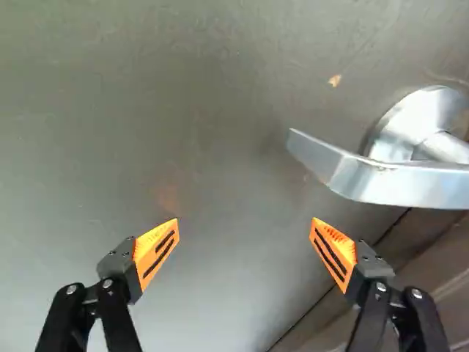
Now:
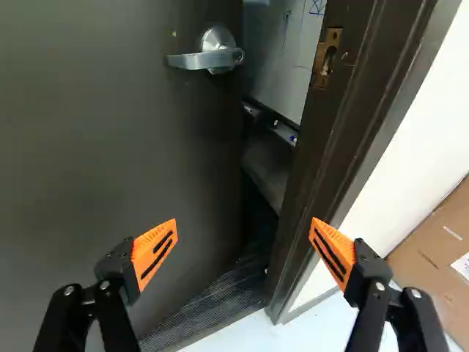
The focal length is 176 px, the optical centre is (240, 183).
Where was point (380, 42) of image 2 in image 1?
out of view
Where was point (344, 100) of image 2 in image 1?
out of view
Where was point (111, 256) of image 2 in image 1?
on the gripper
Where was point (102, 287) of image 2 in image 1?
on the gripper
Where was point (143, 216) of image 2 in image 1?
hidden
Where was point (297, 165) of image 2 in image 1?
hidden
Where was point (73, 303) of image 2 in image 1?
on the gripper
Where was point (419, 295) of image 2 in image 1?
on the gripper
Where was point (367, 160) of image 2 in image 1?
out of view
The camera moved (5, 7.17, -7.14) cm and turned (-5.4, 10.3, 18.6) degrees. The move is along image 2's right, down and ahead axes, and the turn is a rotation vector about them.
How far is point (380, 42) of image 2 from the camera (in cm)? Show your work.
Same point in image 1: out of view, so can't triangulate
Estimated depth ~ 17.7 cm
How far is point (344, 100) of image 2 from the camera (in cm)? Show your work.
Same point in image 1: out of view, so can't triangulate
Estimated depth ~ 22.7 cm
